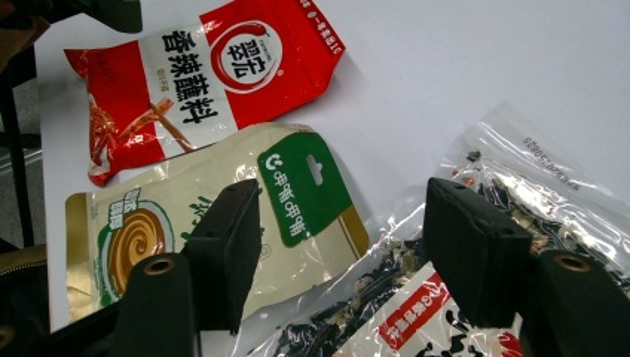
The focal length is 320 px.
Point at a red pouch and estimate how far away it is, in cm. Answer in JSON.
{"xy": [207, 78], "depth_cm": 27.4}
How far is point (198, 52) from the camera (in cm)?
28.9
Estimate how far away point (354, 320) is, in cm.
16.2
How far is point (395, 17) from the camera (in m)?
0.29
